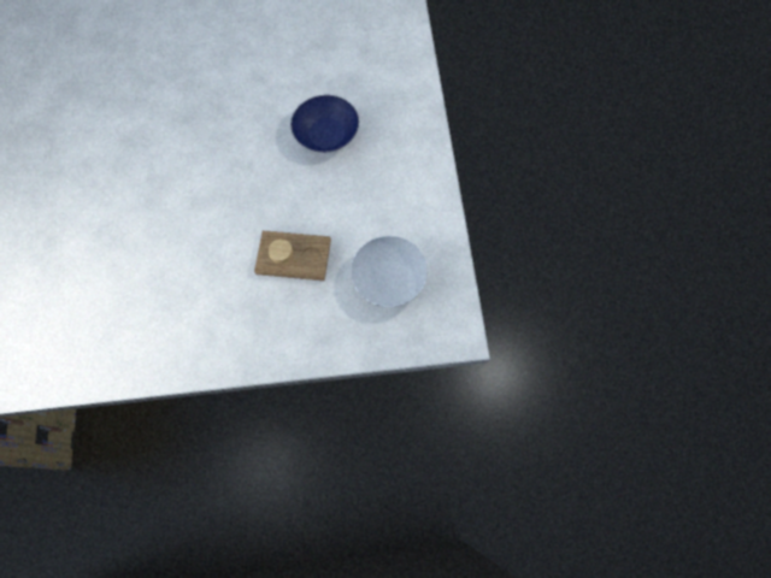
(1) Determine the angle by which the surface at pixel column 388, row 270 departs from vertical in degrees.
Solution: 90 degrees
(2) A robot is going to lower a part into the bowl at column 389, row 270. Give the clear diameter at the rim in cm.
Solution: 12.7 cm
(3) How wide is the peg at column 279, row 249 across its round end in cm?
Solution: 4.0 cm
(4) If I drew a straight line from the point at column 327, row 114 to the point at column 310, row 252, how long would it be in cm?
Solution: 29.8 cm
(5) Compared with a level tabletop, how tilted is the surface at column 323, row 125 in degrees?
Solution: 1 degree
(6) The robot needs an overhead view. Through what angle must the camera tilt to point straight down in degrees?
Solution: 20 degrees
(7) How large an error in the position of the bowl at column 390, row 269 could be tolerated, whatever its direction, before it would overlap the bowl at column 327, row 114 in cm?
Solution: 19.5 cm
